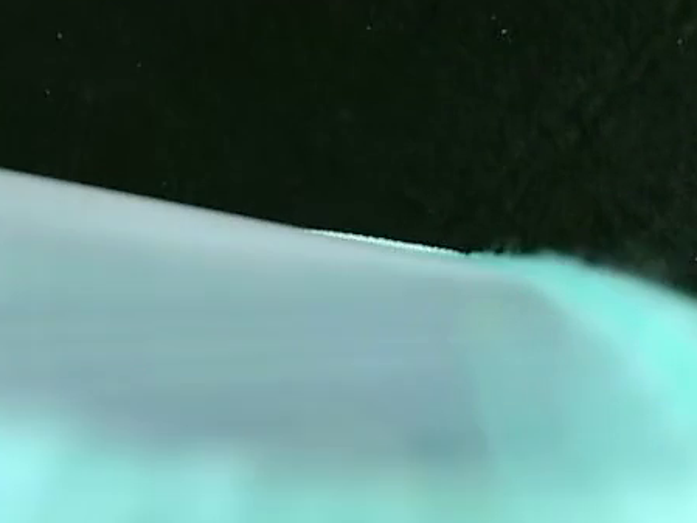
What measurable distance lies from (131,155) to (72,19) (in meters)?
0.044

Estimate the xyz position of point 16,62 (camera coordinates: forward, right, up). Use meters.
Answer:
(0.214, -0.099, 0.059)

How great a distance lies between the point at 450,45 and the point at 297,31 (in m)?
0.043

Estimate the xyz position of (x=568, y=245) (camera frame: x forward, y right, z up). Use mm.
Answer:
(197, 61, 4)

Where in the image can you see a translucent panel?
(168, 318)

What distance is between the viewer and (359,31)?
201mm

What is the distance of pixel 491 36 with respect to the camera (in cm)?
19.8

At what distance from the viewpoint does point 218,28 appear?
8.09 inches

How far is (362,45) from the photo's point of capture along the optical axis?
201mm

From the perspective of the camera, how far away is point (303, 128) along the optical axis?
203mm

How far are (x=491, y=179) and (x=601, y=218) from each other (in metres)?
0.032

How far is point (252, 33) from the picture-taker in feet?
0.671

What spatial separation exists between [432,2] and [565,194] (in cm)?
6.5

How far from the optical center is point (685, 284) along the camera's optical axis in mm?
194

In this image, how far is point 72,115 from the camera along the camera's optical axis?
0.693ft
